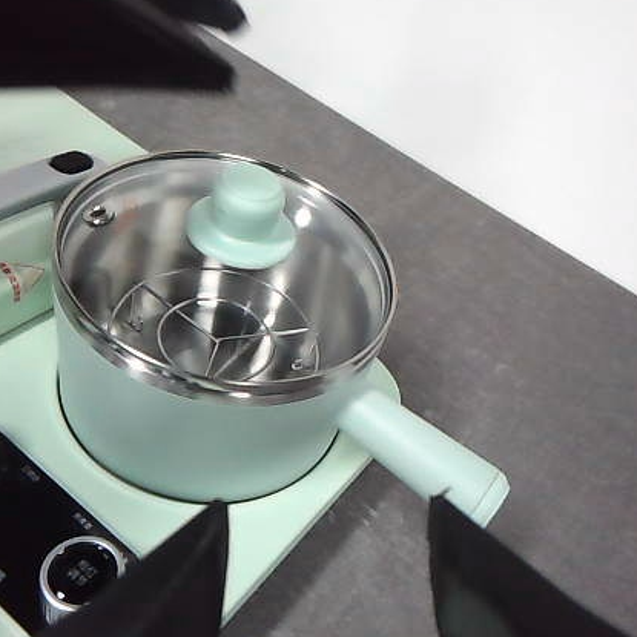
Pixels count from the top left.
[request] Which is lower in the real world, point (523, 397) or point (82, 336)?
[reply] point (523, 397)
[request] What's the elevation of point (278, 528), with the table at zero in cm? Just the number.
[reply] 5.5
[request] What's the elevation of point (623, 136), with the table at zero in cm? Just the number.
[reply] 11.6
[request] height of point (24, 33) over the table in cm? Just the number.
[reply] 25.1
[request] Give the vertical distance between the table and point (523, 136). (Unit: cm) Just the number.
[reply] 7.3
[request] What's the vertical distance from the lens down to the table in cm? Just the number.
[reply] 35.6
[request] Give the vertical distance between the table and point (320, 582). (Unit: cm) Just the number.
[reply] 0.0
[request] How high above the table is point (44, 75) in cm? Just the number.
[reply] 24.1
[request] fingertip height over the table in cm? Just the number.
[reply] 24.9
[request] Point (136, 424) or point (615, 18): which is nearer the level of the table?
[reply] point (136, 424)
